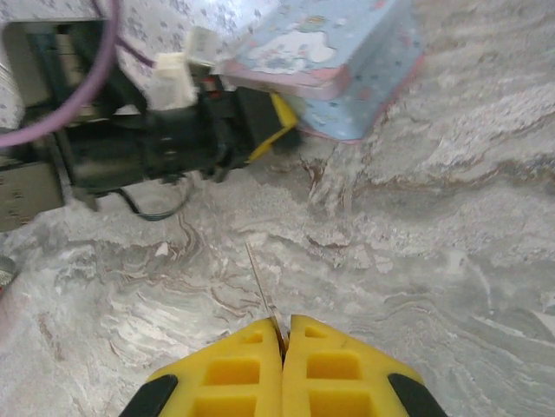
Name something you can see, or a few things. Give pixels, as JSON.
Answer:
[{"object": "key", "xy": [260, 282]}]

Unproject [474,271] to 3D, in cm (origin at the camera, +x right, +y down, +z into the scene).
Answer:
(12.1, 3.9, 20.8)

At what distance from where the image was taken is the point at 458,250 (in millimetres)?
220

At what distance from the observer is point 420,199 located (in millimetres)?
254

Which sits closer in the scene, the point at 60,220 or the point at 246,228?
the point at 246,228

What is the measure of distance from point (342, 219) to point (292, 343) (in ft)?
0.698

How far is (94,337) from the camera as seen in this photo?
370mm

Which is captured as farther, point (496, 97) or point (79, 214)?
point (79, 214)

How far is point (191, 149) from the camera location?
0.927ft

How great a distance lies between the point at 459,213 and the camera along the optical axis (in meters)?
0.233

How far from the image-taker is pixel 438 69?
315mm

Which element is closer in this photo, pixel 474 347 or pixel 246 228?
pixel 474 347

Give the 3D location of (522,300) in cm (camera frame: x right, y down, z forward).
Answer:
(13.6, 5.1, 18.7)

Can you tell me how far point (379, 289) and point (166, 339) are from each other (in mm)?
202

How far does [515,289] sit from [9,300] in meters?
0.670

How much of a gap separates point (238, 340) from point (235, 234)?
26.3 cm

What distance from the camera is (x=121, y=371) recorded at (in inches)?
12.62

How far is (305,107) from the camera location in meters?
0.311
